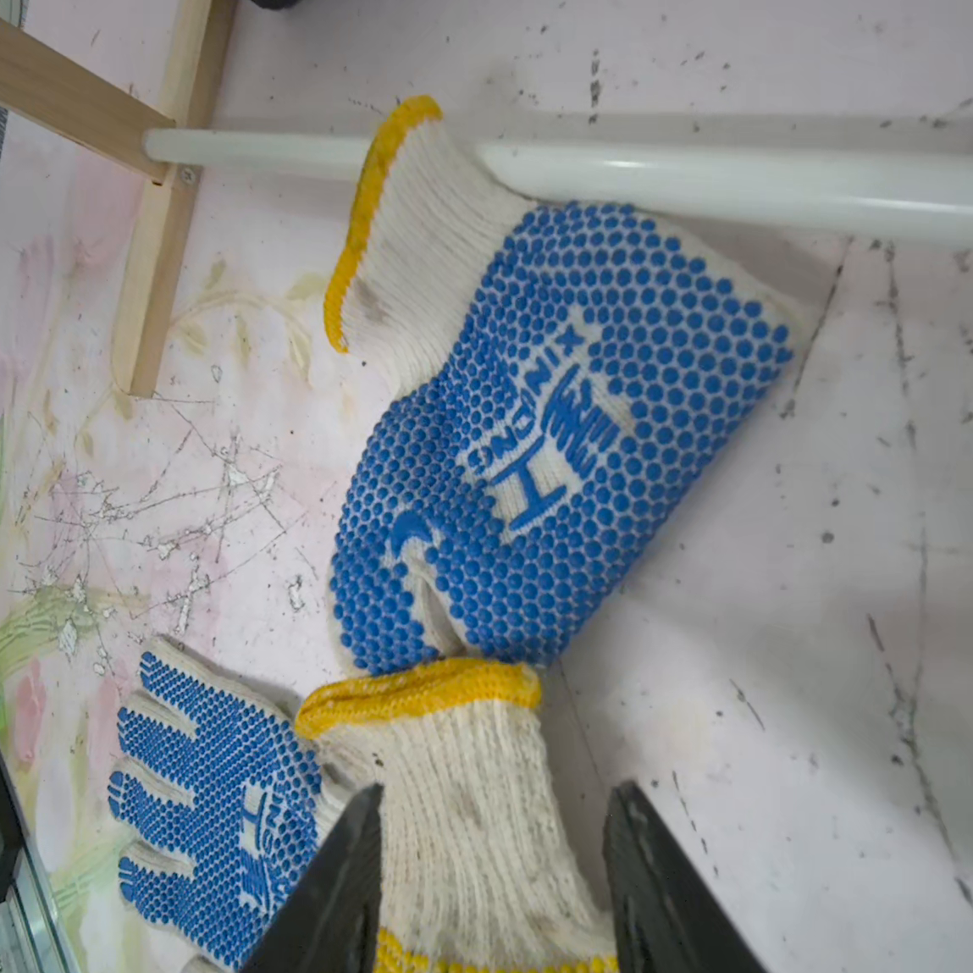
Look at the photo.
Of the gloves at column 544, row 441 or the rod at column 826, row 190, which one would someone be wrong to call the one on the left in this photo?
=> the rod
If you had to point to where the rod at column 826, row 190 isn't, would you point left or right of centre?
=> left
